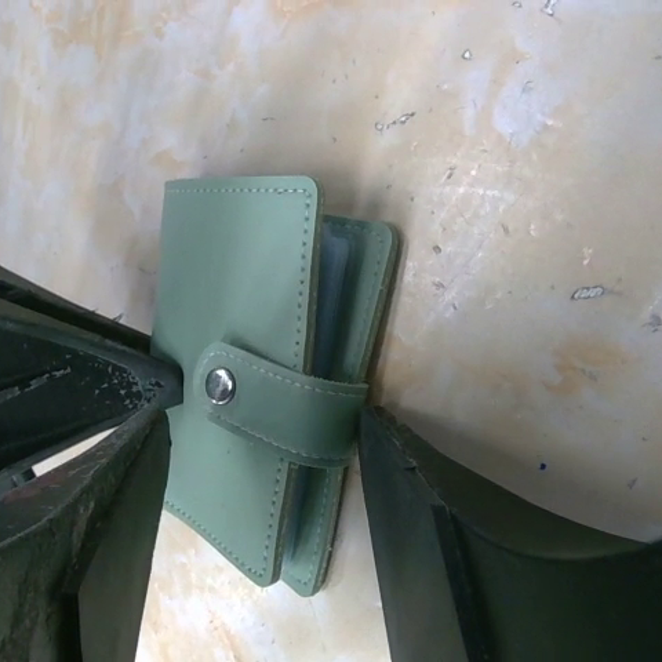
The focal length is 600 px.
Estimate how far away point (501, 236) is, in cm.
12.9
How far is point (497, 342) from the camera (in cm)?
13.0
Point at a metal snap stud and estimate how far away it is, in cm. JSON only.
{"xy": [219, 379], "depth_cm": 16.0}
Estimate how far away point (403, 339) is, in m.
0.147
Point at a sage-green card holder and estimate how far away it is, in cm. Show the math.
Pixel: (264, 419)
Edges: (212, 544), (291, 177)
Size in pixels = √((291 - 212)² + (544 - 177)²) = 375 px
Real size ≈ 10.4 cm
Depth = focal length · real size / size in pixels = 600 · 10.4 / 375 = 16.6 cm
